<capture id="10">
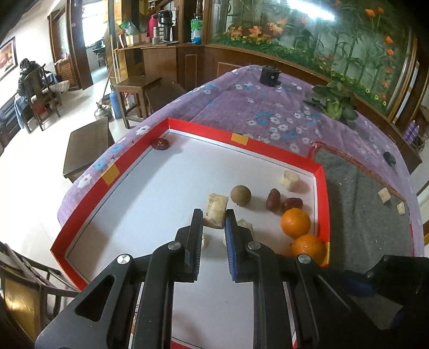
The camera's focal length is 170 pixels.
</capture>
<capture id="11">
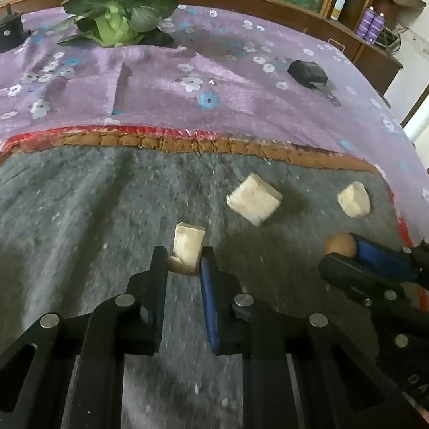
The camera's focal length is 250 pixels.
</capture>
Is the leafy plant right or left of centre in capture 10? right
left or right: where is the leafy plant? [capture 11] left
